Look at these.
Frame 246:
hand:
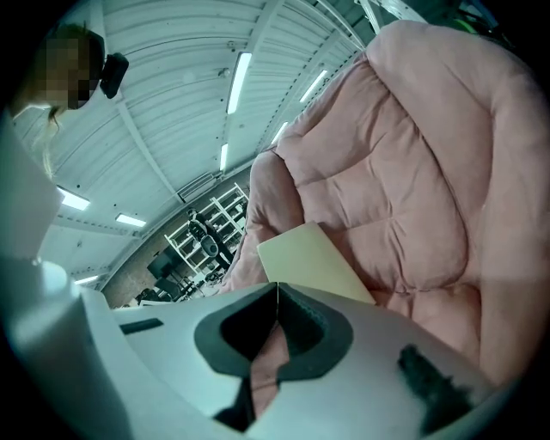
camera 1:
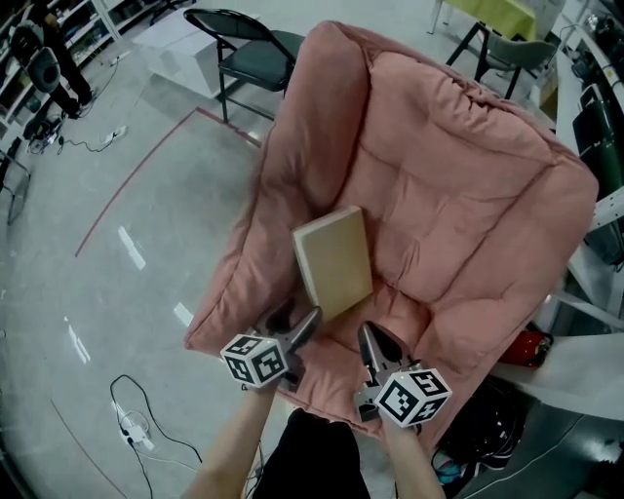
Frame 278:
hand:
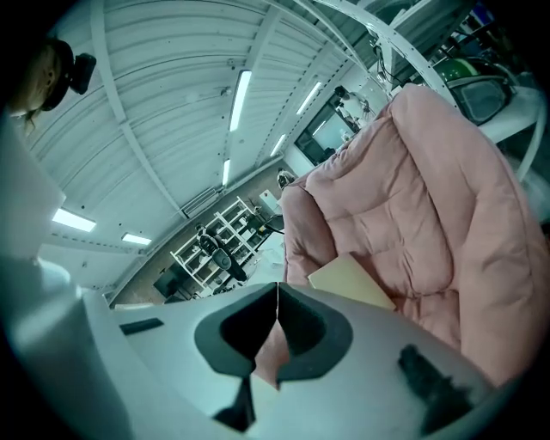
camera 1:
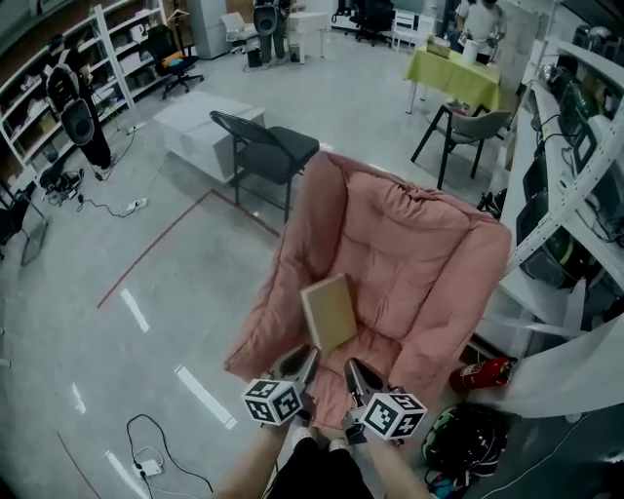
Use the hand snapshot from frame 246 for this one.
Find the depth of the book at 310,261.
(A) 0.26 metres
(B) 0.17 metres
A

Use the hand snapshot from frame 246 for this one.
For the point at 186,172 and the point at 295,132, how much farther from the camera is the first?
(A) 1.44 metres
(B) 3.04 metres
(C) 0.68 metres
B

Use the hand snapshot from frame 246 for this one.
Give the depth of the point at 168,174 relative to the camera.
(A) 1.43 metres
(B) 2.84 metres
B

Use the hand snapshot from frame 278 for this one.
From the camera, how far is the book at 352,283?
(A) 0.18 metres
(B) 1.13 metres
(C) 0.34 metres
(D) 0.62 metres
C

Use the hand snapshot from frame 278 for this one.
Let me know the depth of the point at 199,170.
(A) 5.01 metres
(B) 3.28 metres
B

